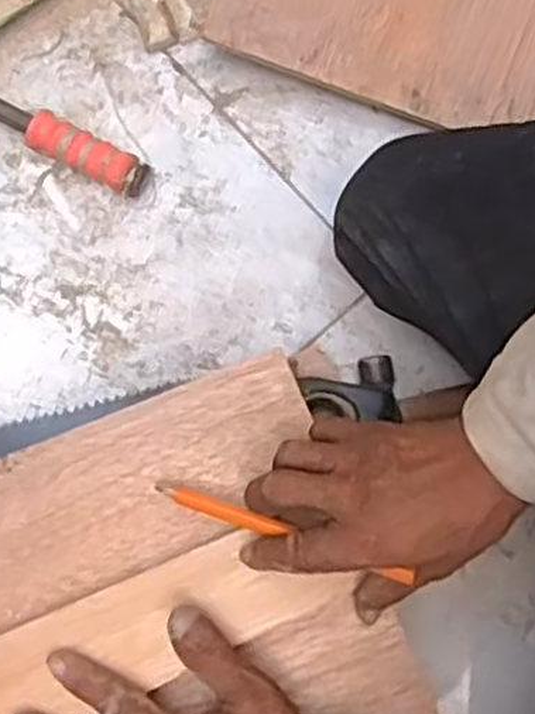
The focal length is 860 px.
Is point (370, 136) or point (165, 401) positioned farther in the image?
point (370, 136)

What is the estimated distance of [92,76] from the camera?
27.40 inches

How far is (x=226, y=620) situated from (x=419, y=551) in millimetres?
134

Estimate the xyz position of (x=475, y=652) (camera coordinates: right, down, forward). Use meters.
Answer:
(0.146, 0.207, 0.659)

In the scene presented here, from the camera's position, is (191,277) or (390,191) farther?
(191,277)

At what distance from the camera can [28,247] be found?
679mm

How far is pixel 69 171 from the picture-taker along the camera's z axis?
27.03 inches

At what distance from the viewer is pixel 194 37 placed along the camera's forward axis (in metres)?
0.704

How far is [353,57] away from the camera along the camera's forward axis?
67.1 cm

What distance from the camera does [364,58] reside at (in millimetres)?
672

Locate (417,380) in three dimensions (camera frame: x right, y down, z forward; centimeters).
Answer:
(11.4, 1.6, 68.2)

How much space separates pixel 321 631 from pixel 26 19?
0.532 m

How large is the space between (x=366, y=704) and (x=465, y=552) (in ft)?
0.415

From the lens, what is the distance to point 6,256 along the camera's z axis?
678 millimetres

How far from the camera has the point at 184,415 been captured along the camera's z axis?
56.2 centimetres

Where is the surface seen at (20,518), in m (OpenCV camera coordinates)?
(-0.155, 0.099, 0.545)

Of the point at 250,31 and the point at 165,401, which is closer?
the point at 165,401

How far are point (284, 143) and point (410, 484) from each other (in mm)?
333

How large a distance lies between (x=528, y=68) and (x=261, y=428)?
14.77 inches

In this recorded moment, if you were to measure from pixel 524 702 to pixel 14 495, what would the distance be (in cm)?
38.6

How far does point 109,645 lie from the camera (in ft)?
1.755
